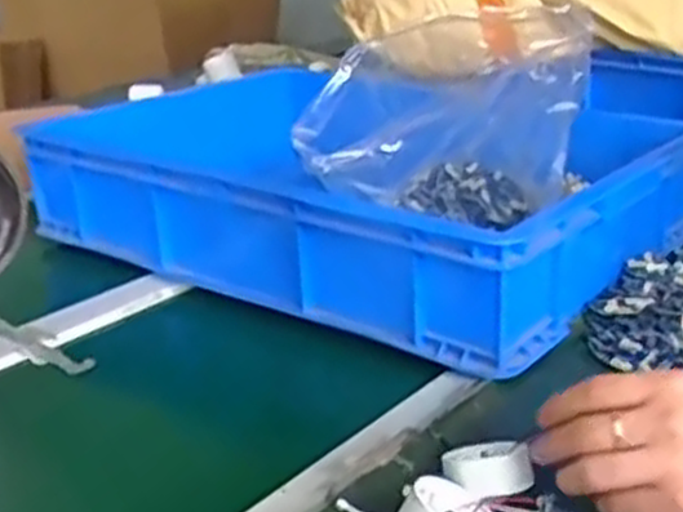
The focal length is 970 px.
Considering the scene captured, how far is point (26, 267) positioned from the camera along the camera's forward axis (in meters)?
1.042

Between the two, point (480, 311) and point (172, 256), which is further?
point (172, 256)

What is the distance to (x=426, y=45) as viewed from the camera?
1.369 meters

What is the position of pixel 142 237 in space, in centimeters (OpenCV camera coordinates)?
(-19.3, -1.8, 97.3)

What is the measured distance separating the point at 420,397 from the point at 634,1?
827 mm

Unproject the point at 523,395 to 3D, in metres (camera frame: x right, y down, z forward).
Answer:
(0.133, 0.102, 0.702)

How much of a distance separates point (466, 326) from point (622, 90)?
0.762 meters

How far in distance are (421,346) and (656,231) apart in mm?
306

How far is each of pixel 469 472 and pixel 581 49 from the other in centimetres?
38.4

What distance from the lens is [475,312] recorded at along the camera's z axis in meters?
0.716

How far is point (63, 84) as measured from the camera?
2743mm

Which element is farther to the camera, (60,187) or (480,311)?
(60,187)

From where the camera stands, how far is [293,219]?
0.798 meters

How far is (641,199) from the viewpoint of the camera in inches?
34.20

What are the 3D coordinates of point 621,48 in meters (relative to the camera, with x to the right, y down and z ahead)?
(0.394, -0.293, 1.329)

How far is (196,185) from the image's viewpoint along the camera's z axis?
0.864 meters

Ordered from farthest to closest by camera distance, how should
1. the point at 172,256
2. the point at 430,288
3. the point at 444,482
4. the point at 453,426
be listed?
the point at 172,256 → the point at 430,288 → the point at 453,426 → the point at 444,482

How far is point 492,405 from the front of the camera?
2.273 ft

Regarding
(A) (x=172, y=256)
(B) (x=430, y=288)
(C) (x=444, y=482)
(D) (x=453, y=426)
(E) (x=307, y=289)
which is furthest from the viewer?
(A) (x=172, y=256)

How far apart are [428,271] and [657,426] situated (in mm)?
274

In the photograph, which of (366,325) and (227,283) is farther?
(227,283)

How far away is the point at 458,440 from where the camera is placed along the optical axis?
0.657 m

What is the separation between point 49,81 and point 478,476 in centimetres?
242.4
